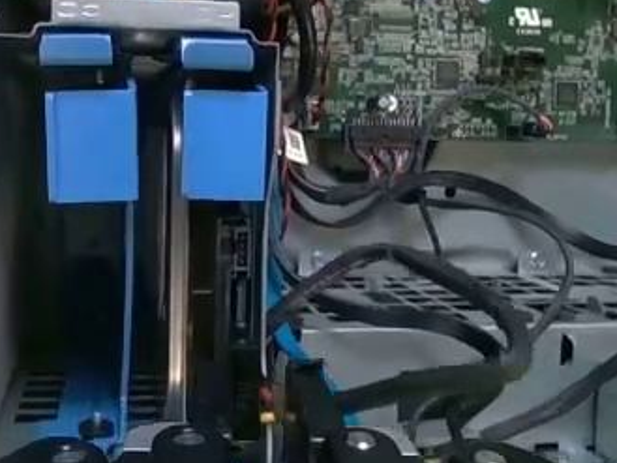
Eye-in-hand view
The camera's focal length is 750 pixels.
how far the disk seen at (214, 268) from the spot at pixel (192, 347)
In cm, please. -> distance from the disk seen at (214, 268) to the spot at pixel (192, 347) is roughly 2.0 centimeters
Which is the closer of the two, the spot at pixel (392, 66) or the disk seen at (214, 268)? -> Between the spot at pixel (392, 66) and the disk seen at (214, 268), the one closer to the camera is the disk seen at (214, 268).
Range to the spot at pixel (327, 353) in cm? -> From the viewpoint of this photo, the spot at pixel (327, 353) is 25.1 centimeters away.
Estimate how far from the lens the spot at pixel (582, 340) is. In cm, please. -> In this image, the depth of the spot at pixel (582, 340) is roughly 27.4 centimeters.
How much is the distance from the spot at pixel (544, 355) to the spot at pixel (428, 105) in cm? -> The distance from the spot at pixel (544, 355) to the spot at pixel (428, 105) is 11.8 centimeters.
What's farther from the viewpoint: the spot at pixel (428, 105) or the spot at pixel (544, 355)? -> When the spot at pixel (428, 105) and the spot at pixel (544, 355) are compared by camera distance, the farther is the spot at pixel (428, 105).
